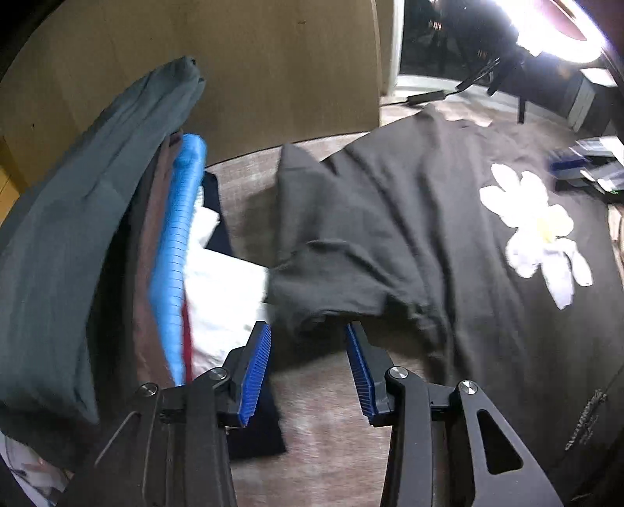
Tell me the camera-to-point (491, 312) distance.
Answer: 15.9 cm
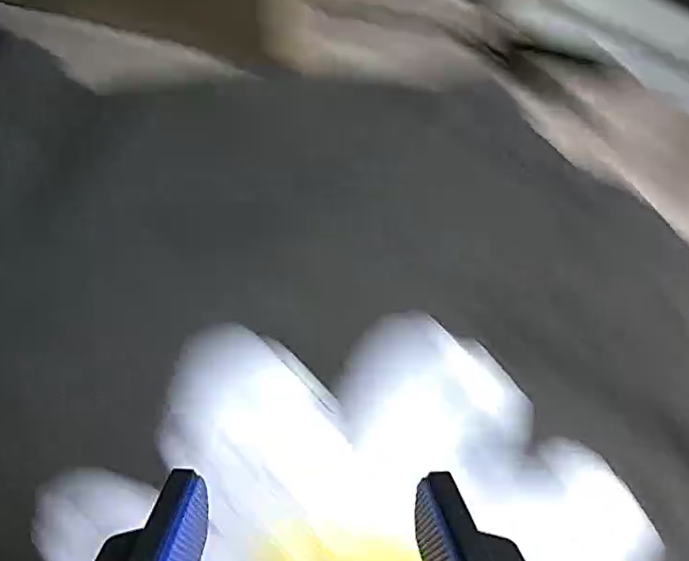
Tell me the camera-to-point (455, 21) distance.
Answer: 28.7 cm
